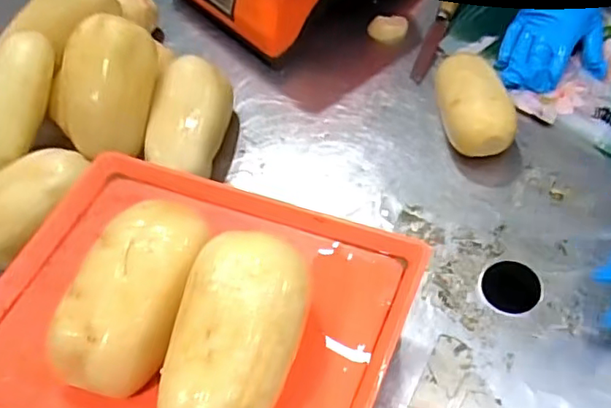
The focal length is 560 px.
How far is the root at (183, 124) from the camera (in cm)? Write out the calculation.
Opposite edges: (206, 60), (173, 169)
True span ≈ 12.7 cm
Span in pixels = √((206 - 173)² + (169 - 60)²) = 114 px
Depth = focal length × true span / span in pixels = 560 × 12.7 / 114 = 62.4 cm
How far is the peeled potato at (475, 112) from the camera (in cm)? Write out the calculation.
Opposite edges: (473, 54), (473, 158)
True span ≈ 11.5 cm
Span in pixels = 158 - 54 = 104 px
Depth = focal length × true span / span in pixels = 560 × 11.5 / 104 = 61.9 cm
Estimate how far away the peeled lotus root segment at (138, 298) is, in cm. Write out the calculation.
Opposite edges: (159, 199), (88, 391)
True span ≈ 14.1 cm
Span in pixels = √((159 - 88)² + (391 - 199)²) = 205 px
Depth = focal length × true span / span in pixels = 560 × 14.1 / 205 = 38.5 cm
